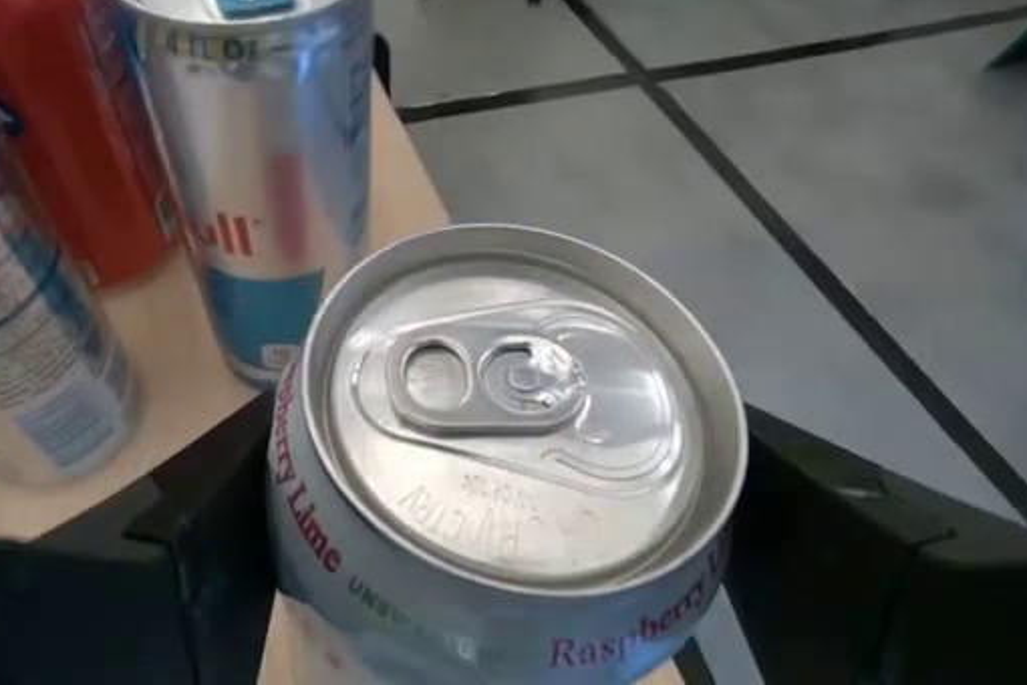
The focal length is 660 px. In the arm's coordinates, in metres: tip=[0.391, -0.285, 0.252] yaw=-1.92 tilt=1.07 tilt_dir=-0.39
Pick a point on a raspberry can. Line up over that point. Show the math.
Raspberry can: at (506, 444)
Where the gripper would land: (487, 430)
Gap right in the picture ≈ -0.002 m
Gap up in the picture ≈ -0.016 m
Picture right, in the arm's axes = (cos(yaw), sin(yaw)) = (cos(-1.92), sin(-1.92)) = (-0.342, -0.940)
Picture up, in the arm's axes = (-sin(yaw), cos(yaw)) = (0.940, -0.342)
Move = gap right * picture right + gap up * picture up = -0.002 * (-0.342, -0.940) + (-0.016) * (0.940, -0.342) = (-0.014, 0.007) m
Target = tip + move = (0.391, -0.285) + (-0.014, 0.007) = (0.377, -0.278) m
Length of the move = sqrt((-0.014)^2 + 0.007^2) = 0.016 m
Already lined up (within 0.02 m)? 0.016 < 0.02, so yes
